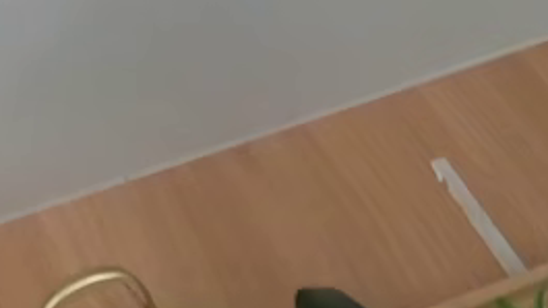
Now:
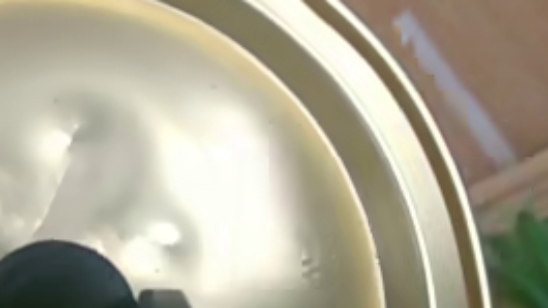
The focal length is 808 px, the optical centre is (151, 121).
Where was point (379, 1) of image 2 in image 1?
[420, 149]
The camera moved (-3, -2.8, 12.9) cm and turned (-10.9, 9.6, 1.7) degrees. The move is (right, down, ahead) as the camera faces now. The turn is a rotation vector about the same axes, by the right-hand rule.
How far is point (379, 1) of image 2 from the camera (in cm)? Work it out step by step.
Same point in image 1: (420, 149)
Lens distortion: small
With the camera's turn undone = (420, 149) rotated by (10.9, -9.6, -1.7) degrees = (277, -10)
Shift in x = 277 - 379 = -102 px
Pixels from centre = 277 - 151 = 126 px
Depth = (focal length * move right - pixels from centre * move ahead) / shift = (808 * (-3) - 126 * 12.9) / (-102) = (-2424 - 1625.4) / (-102) = -4049.4 / (-102) = 39.7 cm
